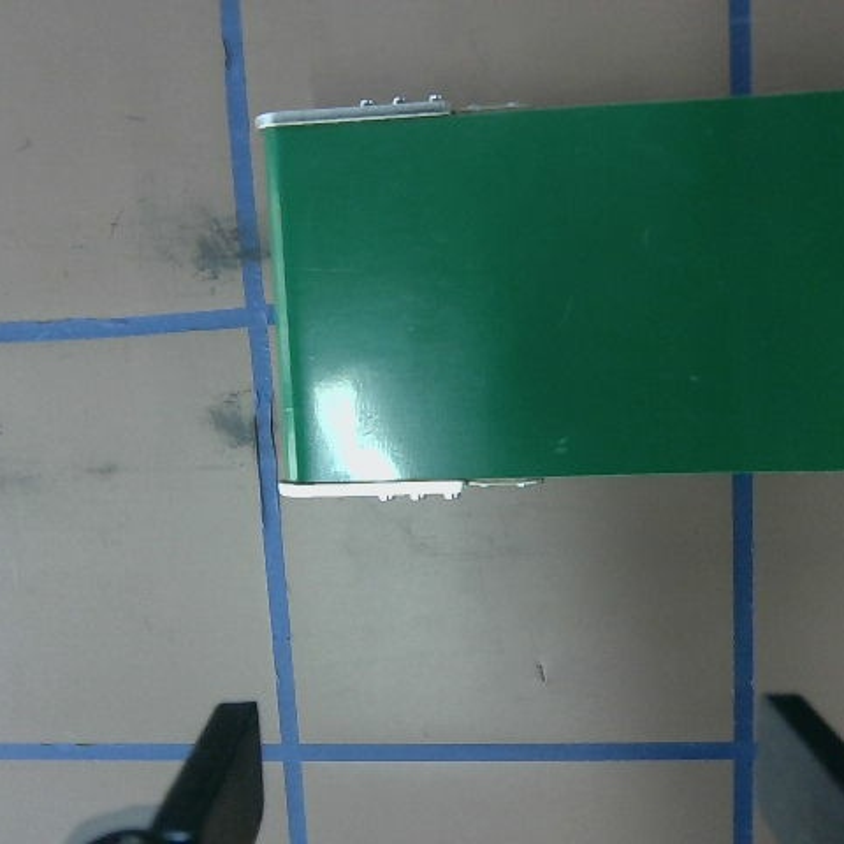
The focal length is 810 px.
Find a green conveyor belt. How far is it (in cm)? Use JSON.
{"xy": [628, 283], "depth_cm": 33.4}
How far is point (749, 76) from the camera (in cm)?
38.0
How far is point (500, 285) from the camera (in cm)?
33.8
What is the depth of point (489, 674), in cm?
42.9
